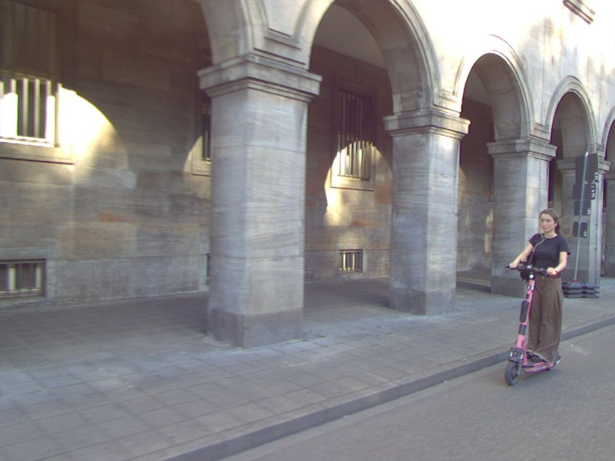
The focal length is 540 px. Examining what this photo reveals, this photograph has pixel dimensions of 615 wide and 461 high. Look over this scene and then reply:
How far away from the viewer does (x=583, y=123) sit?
44.8 feet

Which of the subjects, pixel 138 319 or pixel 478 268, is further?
pixel 478 268

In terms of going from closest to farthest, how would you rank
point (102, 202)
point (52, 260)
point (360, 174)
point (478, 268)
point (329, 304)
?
point (52, 260), point (102, 202), point (329, 304), point (360, 174), point (478, 268)

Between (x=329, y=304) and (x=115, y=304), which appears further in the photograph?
(x=329, y=304)

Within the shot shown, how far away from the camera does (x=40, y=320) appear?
6704 millimetres

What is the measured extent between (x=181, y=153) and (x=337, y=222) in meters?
4.18

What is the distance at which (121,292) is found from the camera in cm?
852

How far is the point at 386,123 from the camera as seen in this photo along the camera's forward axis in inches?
350

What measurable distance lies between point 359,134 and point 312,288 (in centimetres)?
397

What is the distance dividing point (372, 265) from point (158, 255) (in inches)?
226

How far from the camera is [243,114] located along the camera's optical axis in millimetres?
5938

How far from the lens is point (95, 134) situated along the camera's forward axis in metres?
8.19

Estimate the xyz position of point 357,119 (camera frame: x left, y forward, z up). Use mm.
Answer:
(-1195, 12936, 2541)

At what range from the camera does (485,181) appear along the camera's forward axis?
55.4 feet

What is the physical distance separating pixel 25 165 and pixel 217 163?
316 centimetres

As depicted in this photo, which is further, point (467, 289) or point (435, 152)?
point (467, 289)

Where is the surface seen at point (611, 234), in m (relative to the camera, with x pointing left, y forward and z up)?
(-9.23, 16.69, -0.10)

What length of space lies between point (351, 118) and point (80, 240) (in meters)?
7.34

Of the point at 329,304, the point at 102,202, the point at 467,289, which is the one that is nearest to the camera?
the point at 102,202

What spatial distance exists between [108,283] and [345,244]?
18.5 feet

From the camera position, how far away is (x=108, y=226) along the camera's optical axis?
8.35 m

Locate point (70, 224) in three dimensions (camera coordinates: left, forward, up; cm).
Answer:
(353, 794, 9)

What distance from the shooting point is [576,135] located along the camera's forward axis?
13908 mm
